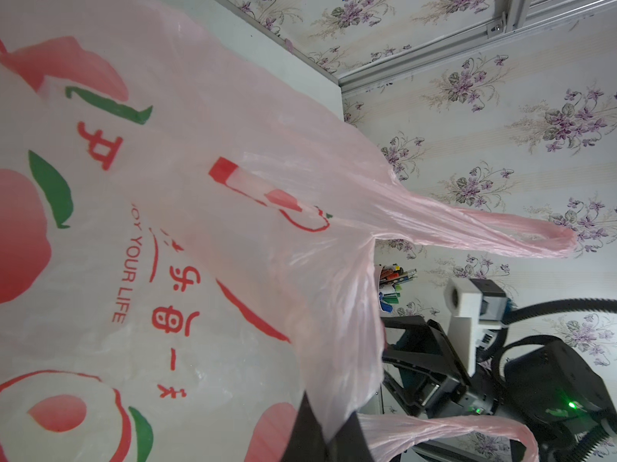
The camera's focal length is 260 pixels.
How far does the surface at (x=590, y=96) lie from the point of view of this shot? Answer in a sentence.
The surface at (x=590, y=96) sits about 19.0 inches away.
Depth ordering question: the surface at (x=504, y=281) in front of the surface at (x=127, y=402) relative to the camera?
no
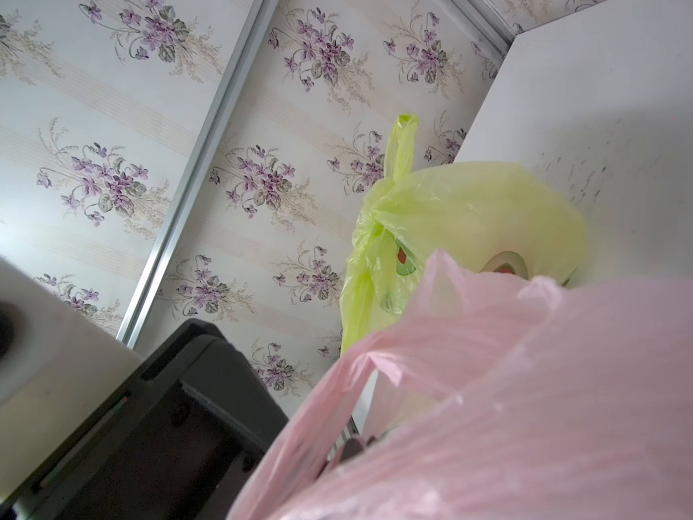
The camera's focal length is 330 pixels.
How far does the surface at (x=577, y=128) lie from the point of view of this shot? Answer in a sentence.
The surface at (x=577, y=128) sits about 15.9 inches away.
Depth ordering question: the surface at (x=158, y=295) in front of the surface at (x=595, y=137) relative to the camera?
no
